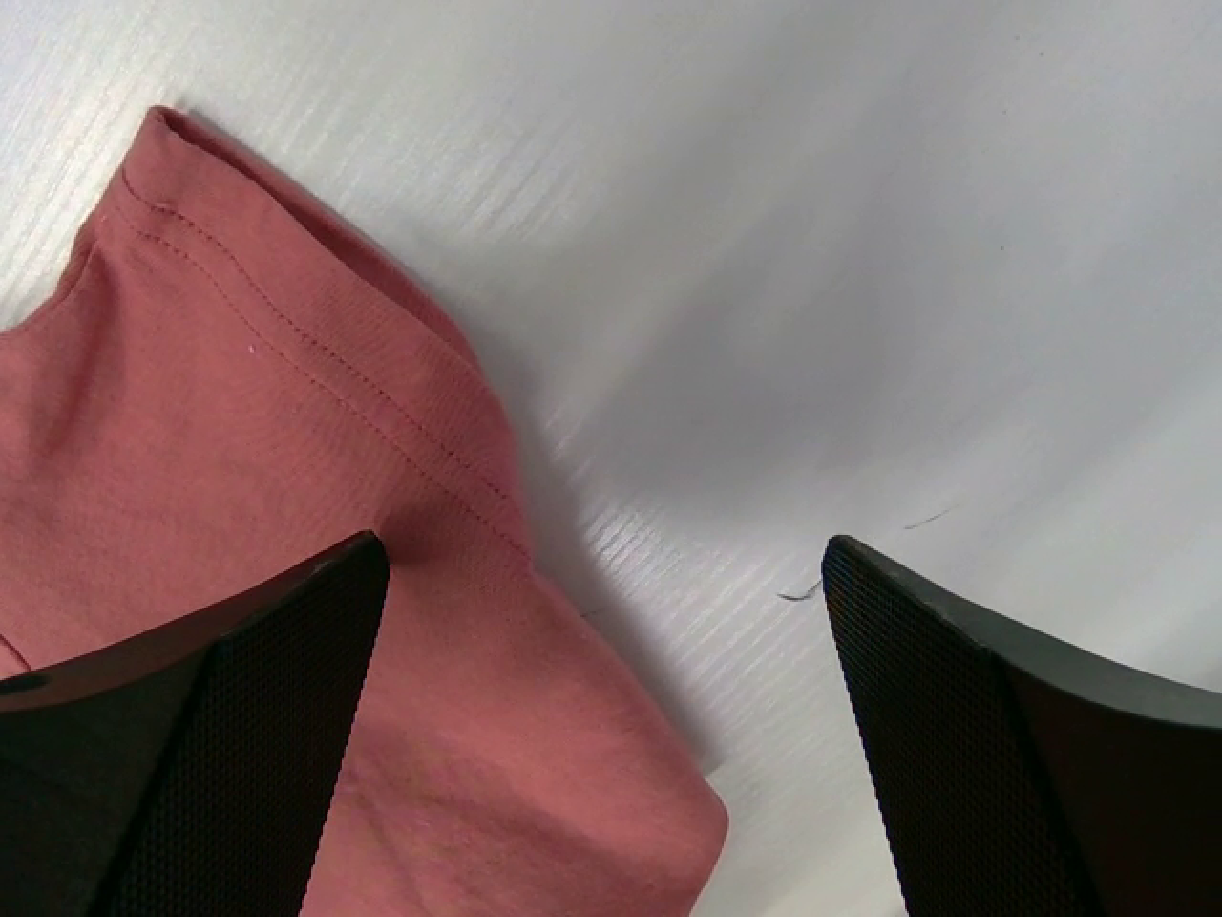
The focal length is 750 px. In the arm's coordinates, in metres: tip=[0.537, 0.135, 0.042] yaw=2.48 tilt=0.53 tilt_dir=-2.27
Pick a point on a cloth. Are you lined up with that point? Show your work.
Cloth: at (235, 392)
Going straight down, the gripper lands at: (599, 504)
Gap right in the picture ≈ -0.074 m
Gap up in the picture ≈ 0.028 m
Picture right, in the arm's axes = (cos(yaw), sin(yaw)) = (cos(2.48), sin(2.48)) = (-0.789, 0.614)
Picture up, in the arm's axes = (-sin(yaw), cos(yaw)) = (-0.614, -0.789)
Move = gap right × picture right + gap up × picture up = -0.074 × (-0.789, 0.614) + 0.028 × (-0.614, -0.789) = (0.041, -0.068) m
New position = tip + move = (0.537, 0.135) + (0.041, -0.068) = (0.578, 0.067) m
Length of the move = √(0.041² + (-0.068)²) = 0.079 m
Lined up (within 0.02 m)? 0.079 ≥ 0.02, so no
